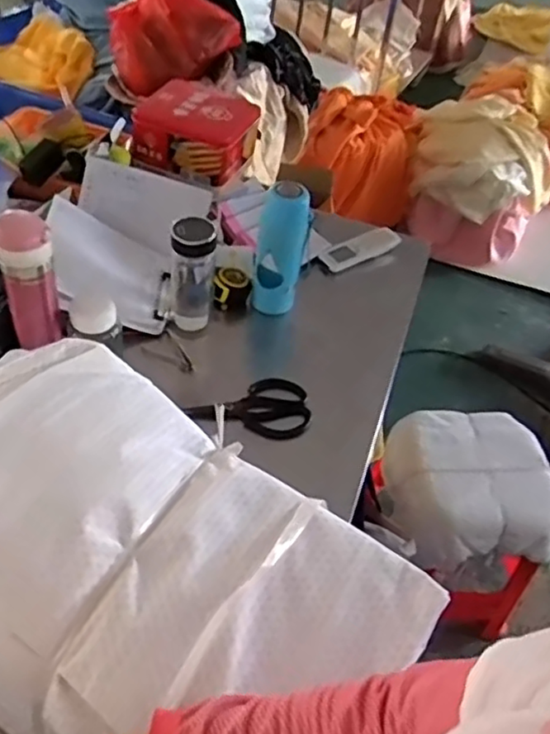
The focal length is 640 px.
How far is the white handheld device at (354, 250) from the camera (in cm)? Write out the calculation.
Edges: (323, 264), (397, 233)
True span ~ 14.7 cm
Span in the image = sqrt((397 - 323)**2 + (264 - 233)**2) = 80 px
Distance from the camera = focal length * true span / span in the image = 640 * 14.7 / 80 = 117.6 cm
